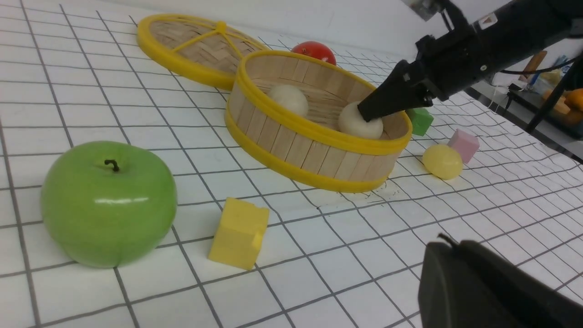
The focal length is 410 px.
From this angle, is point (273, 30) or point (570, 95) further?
point (570, 95)

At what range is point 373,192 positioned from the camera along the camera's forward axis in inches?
18.32

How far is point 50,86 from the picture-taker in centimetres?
40.2

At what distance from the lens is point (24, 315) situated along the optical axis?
0.226 m

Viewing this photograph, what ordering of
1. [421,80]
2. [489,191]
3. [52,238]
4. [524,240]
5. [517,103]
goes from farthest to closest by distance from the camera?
1. [517,103]
2. [489,191]
3. [524,240]
4. [421,80]
5. [52,238]

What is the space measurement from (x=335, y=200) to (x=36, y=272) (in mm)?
268

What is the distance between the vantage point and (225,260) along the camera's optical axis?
30.4cm

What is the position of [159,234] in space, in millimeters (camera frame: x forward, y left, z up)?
(260, 85, -41)

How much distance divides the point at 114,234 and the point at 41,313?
0.187ft

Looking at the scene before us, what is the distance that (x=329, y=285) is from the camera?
1.069ft

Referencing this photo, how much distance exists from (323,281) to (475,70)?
0.251 meters

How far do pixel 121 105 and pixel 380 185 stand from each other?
29.3 cm

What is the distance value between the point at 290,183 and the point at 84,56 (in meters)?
0.282

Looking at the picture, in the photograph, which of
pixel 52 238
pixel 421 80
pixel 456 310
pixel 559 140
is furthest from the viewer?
pixel 559 140

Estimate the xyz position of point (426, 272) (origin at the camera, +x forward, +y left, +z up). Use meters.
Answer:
(0.114, -0.037, -0.028)

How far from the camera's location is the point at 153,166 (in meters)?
0.262

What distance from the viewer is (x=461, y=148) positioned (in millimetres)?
622

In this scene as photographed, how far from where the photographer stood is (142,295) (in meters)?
0.262

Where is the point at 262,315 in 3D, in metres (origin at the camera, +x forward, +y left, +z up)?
(0.282, 0.022, -0.100)

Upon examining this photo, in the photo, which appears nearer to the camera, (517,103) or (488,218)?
(488,218)

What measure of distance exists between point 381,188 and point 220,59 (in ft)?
0.901

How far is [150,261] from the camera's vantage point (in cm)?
28.5

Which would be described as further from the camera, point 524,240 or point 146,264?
point 524,240
